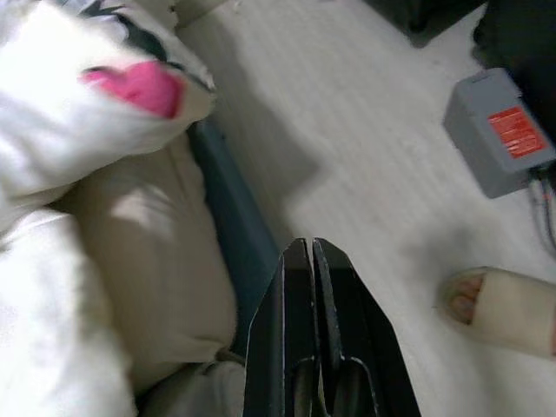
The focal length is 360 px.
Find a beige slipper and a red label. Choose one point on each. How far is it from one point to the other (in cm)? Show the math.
Beige slipper: at (499, 308), depth ≈ 54.5 cm
Red label: at (502, 129), depth ≈ 56.1 cm
Offset across the image ≈ 28.0 cm
Depth offset = 56.1 - 54.5 = 1.6 cm
Total distance = √(offset across the image² + depth offset²) = √(28.0² + 1.6²) = 28.0 cm
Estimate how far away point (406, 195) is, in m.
0.683
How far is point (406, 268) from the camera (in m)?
0.631
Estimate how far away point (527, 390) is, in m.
0.538
